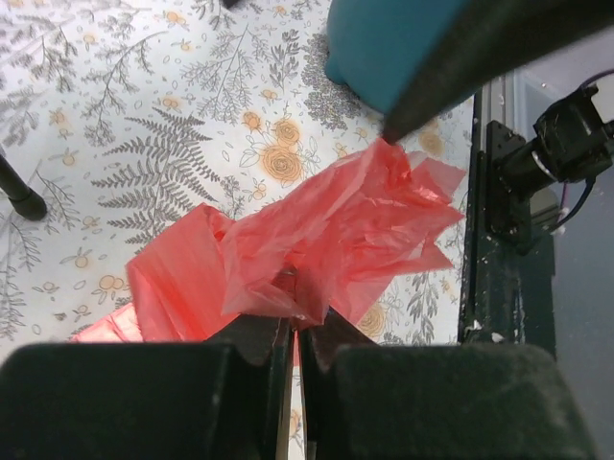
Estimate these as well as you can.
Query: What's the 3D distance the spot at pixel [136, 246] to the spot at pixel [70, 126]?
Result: approx 12.1 cm
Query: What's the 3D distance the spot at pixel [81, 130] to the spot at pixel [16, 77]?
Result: approx 6.9 cm
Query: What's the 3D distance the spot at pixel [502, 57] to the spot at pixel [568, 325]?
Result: approx 48.6 cm
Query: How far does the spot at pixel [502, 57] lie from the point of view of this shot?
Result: It's roughly 9.7 cm from the lens.
